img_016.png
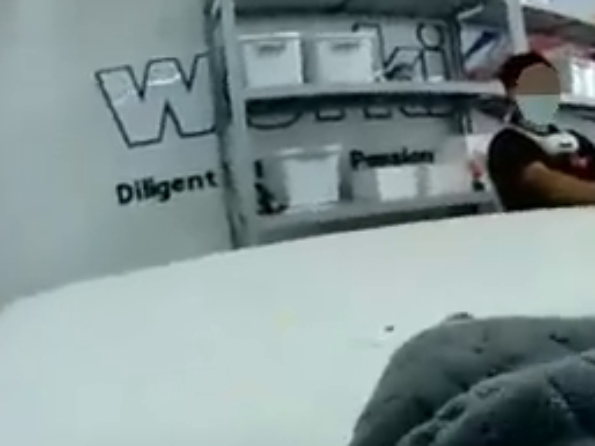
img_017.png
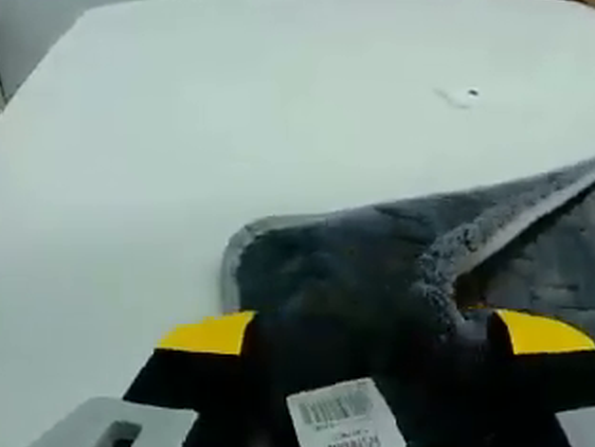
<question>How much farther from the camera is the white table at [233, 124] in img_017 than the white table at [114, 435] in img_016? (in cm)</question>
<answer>4 centimetres</answer>
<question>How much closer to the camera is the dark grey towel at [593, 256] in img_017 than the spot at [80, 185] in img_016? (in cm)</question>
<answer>220 centimetres</answer>
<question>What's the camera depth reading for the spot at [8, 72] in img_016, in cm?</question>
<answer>218 centimetres</answer>
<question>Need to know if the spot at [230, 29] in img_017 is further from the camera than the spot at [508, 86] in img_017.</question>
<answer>Yes</answer>
